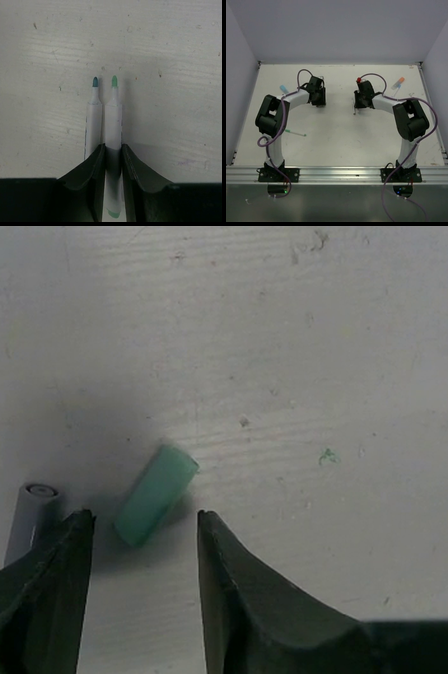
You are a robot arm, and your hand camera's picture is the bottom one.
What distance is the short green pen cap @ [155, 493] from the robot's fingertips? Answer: 0.7 cm
